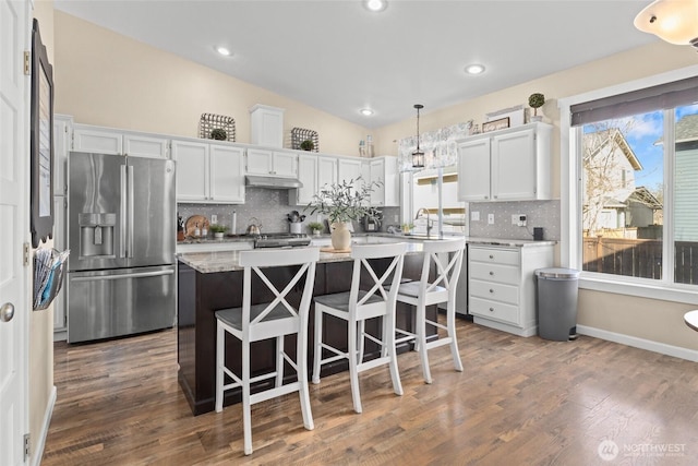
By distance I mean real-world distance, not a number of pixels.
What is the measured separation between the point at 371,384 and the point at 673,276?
2874 millimetres

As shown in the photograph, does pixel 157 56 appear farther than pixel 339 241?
Yes

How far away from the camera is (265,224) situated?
5.49 m

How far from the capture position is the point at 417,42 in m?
3.73

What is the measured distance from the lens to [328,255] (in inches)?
105

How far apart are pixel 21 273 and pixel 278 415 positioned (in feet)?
4.95

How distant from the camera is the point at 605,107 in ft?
12.2

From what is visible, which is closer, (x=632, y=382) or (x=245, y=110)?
(x=632, y=382)

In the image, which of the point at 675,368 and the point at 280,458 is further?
the point at 675,368

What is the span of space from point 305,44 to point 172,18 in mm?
1353

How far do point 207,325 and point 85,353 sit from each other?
187 centimetres

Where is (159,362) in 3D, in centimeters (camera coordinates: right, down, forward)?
(-154, 106, 318)

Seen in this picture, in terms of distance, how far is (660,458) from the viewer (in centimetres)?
189

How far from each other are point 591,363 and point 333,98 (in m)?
4.34

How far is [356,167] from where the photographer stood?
6.04 metres

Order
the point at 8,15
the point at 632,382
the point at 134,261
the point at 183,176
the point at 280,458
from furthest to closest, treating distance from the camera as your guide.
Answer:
the point at 183,176 → the point at 134,261 → the point at 632,382 → the point at 280,458 → the point at 8,15

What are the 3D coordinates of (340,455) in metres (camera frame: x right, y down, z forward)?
(-0.04, 1.09, 1.92)

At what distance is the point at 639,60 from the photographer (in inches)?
136

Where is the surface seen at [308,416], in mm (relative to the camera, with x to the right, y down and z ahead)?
(-228, 1021, 2174)

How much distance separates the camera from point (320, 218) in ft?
19.9

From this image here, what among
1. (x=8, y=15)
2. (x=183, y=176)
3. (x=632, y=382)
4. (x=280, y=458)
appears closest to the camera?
(x=8, y=15)

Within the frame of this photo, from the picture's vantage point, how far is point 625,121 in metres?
3.78

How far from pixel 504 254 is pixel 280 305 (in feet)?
8.29
